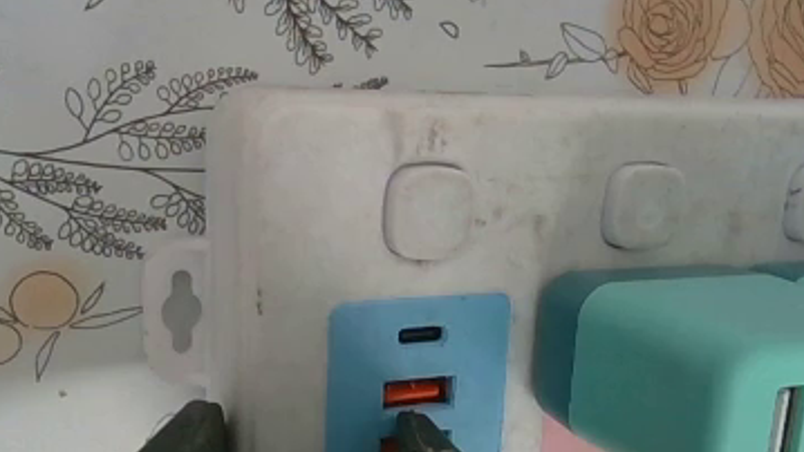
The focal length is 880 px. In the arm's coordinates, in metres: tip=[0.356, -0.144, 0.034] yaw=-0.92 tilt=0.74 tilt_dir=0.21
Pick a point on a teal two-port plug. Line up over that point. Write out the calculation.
Teal two-port plug: pixel (758, 392)
Where the gripper would land: (307, 425)
Error right in the picture: about 0.044 m
Error up in the picture: about 0.016 m
Picture right, in the arm's axes = (cos(yaw), sin(yaw)) = (cos(-0.92), sin(-0.92)) = (0.606, -0.796)
Picture up, in the arm's axes = (-sin(yaw), cos(yaw)) = (0.796, 0.606)
Move = error right * picture right + error up * picture up = 0.044 * (0.606, -0.796) + 0.016 * (0.796, 0.606) = (0.039, -0.025) m
Target = tip + move = (0.356, -0.144) + (0.039, -0.025) = (0.395, -0.169) m
Length of the move = sqrt(0.039^2 + (-0.025)^2) = 0.046 m
Lined up to begin with (within 0.02 m)? 0.046 >= 0.02, so no
